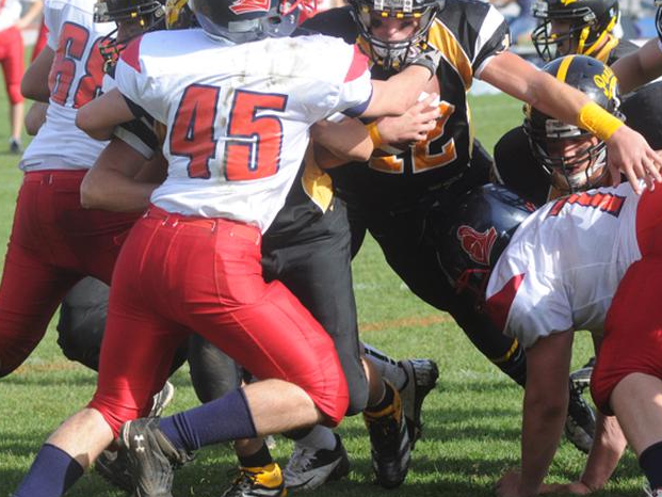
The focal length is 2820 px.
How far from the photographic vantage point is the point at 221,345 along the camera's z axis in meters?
7.82

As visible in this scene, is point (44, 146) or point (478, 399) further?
point (478, 399)

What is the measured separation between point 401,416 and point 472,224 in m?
0.74

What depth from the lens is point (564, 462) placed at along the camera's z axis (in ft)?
33.3

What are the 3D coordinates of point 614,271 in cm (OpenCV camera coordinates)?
(83, 7, 827)

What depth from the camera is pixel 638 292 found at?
7.85 m

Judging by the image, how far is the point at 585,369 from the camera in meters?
11.3

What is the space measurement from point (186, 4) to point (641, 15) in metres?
27.4

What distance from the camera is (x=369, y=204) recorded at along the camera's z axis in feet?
34.8

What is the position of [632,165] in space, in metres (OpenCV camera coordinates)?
(0.87, -0.24, 8.16)

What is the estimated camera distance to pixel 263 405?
7722 mm

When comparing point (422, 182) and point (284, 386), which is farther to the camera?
point (422, 182)

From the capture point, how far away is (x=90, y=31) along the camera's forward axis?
9740mm

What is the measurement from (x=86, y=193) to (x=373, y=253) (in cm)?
1052

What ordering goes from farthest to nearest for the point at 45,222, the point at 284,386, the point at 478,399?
the point at 478,399, the point at 45,222, the point at 284,386

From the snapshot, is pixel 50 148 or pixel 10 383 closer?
pixel 50 148

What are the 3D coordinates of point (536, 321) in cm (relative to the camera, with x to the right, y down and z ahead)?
(60, 21, 821)

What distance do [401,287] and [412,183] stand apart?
6.21 meters

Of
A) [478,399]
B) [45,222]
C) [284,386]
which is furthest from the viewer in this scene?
[478,399]

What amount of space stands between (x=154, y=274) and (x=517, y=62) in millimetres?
2245

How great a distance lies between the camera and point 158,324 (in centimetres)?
784

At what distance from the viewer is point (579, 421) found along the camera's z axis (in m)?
10.4

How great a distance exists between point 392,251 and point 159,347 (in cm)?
313
